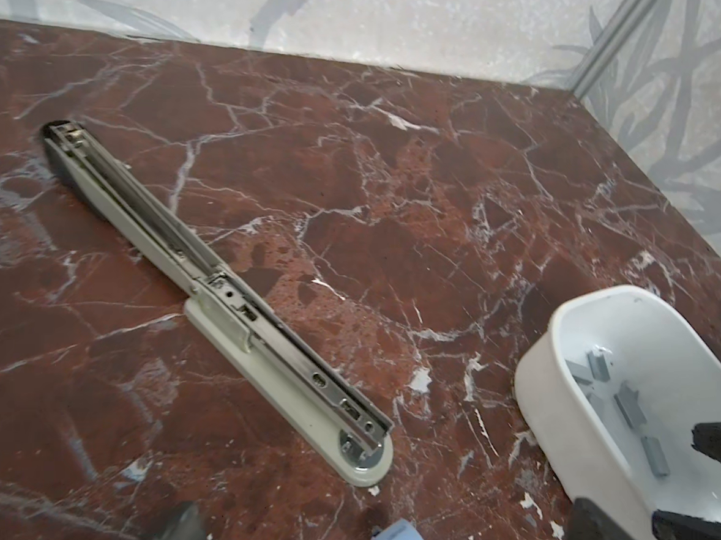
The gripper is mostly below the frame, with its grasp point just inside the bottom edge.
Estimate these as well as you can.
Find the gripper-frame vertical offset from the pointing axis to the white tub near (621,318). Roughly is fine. 10 centimetres down
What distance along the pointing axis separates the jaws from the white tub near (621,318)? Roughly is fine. About 25 centimetres
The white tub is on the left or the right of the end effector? Right
